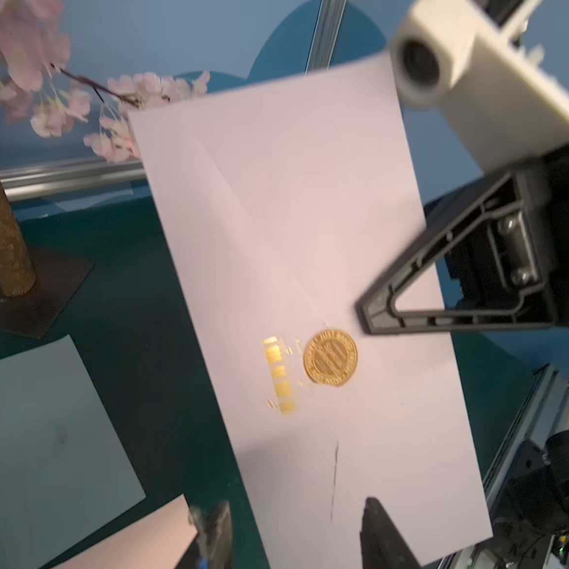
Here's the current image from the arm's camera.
> If a crop box centered on the gold seal at (330, 357) were slid until it was centered on the grey-blue envelope at (27, 458), would it slide left or right? Format: JSON
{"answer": "left"}
> Treating the image as a 2D array with row 0 at the bottom, is the grey-blue envelope at (27, 458) in a higher-numbered row than the gold seal at (330, 357)? Format: JSON
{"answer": "no"}
> If this image were rotated 180 degrees, which side of the gripper would the grey-blue envelope at (27, 458) be on, right or left? Format: JSON
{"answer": "right"}
> If the items were numbered upward starting from the bottom of the picture, which of the grey-blue envelope at (27, 458) or the gold seal at (330, 357) gets the larger number? Format: JSON
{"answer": "the gold seal"}
